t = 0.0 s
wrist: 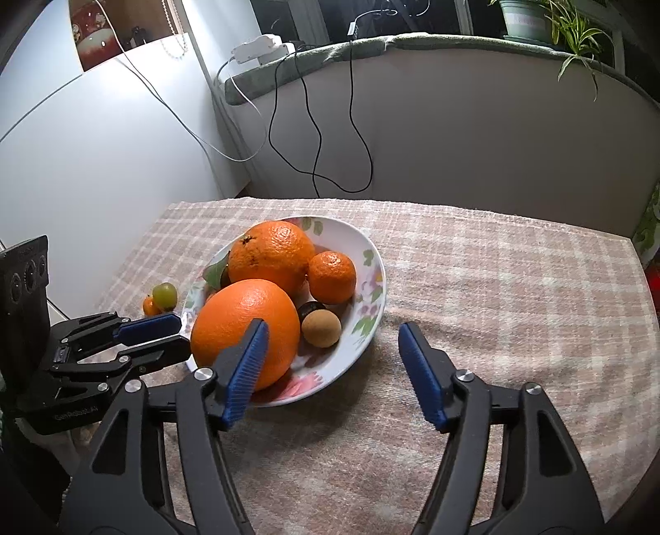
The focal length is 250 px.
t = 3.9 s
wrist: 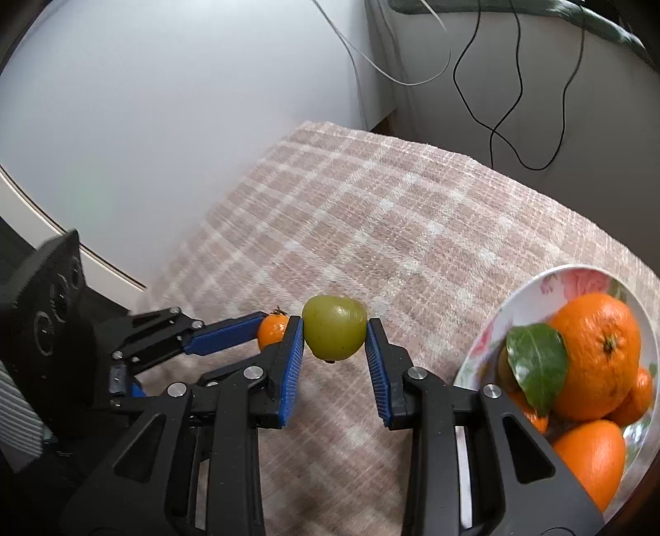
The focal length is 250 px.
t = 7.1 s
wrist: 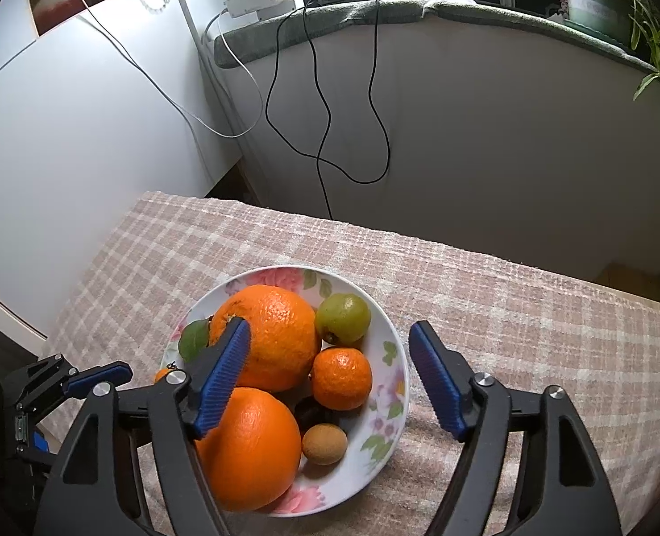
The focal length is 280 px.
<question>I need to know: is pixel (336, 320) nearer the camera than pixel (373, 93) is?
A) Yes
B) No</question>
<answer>A)</answer>
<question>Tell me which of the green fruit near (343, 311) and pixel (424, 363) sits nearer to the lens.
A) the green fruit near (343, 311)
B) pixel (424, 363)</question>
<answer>B)</answer>
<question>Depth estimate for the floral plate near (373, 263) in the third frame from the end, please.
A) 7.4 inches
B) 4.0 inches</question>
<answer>A)</answer>
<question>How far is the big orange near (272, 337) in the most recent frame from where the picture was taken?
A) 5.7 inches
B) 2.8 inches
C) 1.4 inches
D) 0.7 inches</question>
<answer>A)</answer>
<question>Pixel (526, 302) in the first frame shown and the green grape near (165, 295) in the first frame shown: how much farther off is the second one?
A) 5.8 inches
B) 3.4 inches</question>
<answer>B)</answer>
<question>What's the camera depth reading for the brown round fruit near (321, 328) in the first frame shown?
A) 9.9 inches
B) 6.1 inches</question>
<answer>B)</answer>
